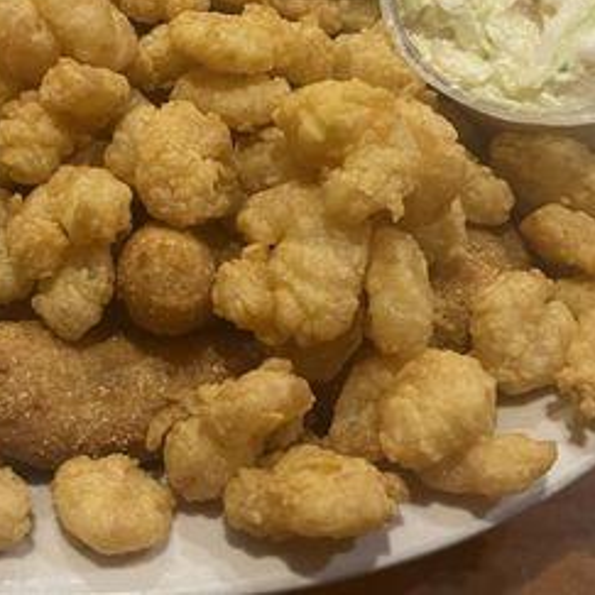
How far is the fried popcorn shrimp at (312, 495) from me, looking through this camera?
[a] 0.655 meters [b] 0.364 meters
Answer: b
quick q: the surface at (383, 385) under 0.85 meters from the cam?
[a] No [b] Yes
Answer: b
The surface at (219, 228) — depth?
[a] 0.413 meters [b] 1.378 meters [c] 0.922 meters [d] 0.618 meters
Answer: a
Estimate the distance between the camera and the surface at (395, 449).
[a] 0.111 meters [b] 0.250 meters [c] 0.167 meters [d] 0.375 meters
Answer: d
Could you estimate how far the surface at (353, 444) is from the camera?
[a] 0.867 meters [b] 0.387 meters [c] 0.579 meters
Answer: b
